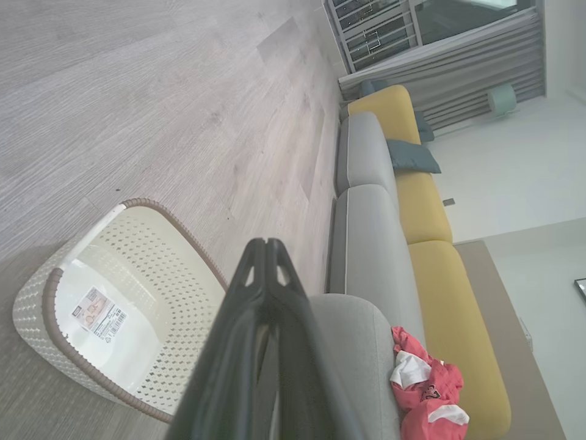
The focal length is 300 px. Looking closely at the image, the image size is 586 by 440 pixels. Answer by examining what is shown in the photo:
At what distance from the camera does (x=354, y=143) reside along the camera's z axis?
2459 millimetres

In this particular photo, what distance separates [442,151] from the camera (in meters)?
3.626

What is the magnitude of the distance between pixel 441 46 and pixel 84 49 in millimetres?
4008

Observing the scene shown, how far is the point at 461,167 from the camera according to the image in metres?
3.276

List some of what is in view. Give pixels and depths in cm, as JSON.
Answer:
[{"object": "basket", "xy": [69, 354], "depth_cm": 30.8}, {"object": "seat", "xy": [368, 256], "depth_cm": 148.4}, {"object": "clothing", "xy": [425, 384], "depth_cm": 65.3}]

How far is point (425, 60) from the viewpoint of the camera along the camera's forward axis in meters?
3.554

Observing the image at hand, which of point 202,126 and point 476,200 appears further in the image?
point 476,200

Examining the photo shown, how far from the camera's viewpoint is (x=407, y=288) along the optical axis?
142.7cm

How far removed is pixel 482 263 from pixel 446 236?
18.19 inches

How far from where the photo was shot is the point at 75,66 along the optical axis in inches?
20.65

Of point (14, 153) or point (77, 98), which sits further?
point (77, 98)

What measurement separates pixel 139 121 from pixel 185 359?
1.668 ft

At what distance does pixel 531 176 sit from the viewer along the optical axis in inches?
111.53

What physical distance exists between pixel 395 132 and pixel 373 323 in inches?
108.26

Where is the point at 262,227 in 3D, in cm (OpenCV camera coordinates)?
(-10.9, 2.4, 105.1)

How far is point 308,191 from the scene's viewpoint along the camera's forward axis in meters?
1.619

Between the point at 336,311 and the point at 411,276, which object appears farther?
the point at 411,276

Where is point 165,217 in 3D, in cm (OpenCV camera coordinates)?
(-20.3, -0.4, 46.2)
